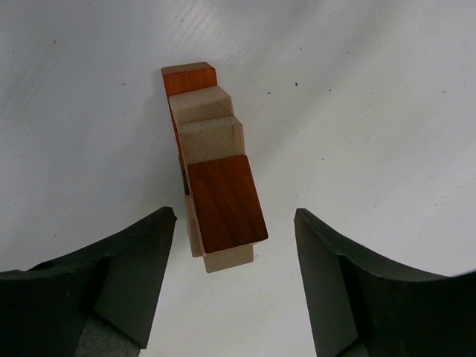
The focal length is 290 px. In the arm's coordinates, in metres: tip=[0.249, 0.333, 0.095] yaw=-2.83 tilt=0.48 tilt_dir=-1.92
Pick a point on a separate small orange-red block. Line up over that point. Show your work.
Separate small orange-red block: at (230, 219)
Spot straight below the gripper: (233, 213)
Error right in the picture ~ -0.005 m
Error up in the picture ~ 0.009 m (measured parallel to the ground, though from here the point appears below the landing spot)
Picture right, in the arm's axes = (cos(yaw), sin(yaw)) = (cos(-2.83), sin(-2.83)) = (-0.952, -0.307)
Picture up, in the arm's axes = (-sin(yaw), cos(yaw)) = (0.307, -0.952)
Move = error right * picture right + error up * picture up = -0.005 * (-0.952, -0.307) + 0.009 * (0.307, -0.952) = (0.008, -0.007) m
Goal = tip + move = (0.249, 0.333) + (0.008, -0.007) = (0.257, 0.326) m
Length of the move = sqrt(0.008**2 + (-0.007)**2) = 0.011 m
Already lined up (within 0.02 m)? 0.011 < 0.02, so yes
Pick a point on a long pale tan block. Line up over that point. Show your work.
Long pale tan block: at (207, 103)
Spot straight below the gripper: (233, 213)
Error right in the picture ~ -0.006 m
Error up in the picture ~ 0.051 m
Picture right, in the arm's axes = (cos(yaw), sin(yaw)) = (cos(-2.83), sin(-2.83)) = (-0.952, -0.307)
Picture up, in the arm's axes = (-sin(yaw), cos(yaw)) = (0.307, -0.952)
Move = error right * picture right + error up * picture up = -0.006 * (-0.952, -0.307) + 0.051 * (0.307, -0.952) = (0.021, -0.047) m
Goal = tip + move = (0.249, 0.333) + (0.021, -0.047) = (0.270, 0.286) m
Length of the move = sqrt(0.021**2 + (-0.047)**2) = 0.051 m
Already lined up (within 0.02 m)? 0.051 >= 0.02, so no
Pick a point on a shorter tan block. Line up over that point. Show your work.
Shorter tan block: at (225, 259)
Spot straight below the gripper: (233, 213)
Error right in the picture ~ -0.003 m
Error up in the picture ~ -0.037 m
Picture right, in the arm's axes = (cos(yaw), sin(yaw)) = (cos(-2.83), sin(-2.83)) = (-0.952, -0.307)
Picture up, in the arm's axes = (-sin(yaw), cos(yaw)) = (0.307, -0.952)
Move = error right * picture right + error up * picture up = -0.003 * (-0.952, -0.307) + (-0.037) * (0.307, -0.952) = (-0.009, 0.036) m
Goal = tip + move = (0.249, 0.333) + (-0.009, 0.036) = (0.240, 0.369) m
Length of the move = sqrt((-0.009)**2 + 0.036**2) = 0.037 m
Already lined up (within 0.02 m)? 0.037 >= 0.02, so no
